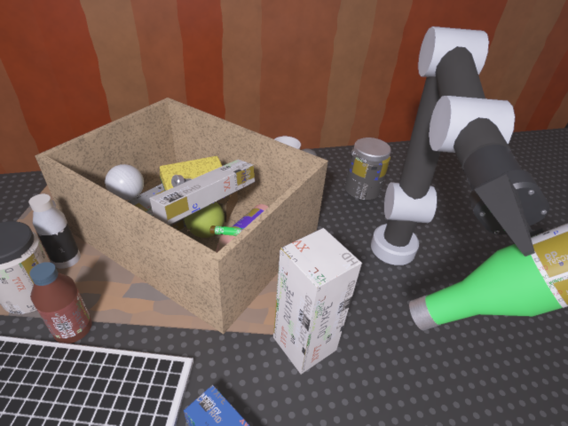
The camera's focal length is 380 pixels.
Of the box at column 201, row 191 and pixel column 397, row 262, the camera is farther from pixel column 397, row 262.
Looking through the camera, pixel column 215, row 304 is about 56.6 centimeters away.
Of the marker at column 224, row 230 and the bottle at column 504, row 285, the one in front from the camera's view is the bottle.
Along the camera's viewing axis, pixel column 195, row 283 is 56.5 centimeters out.
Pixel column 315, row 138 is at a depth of 121.1 centimeters.
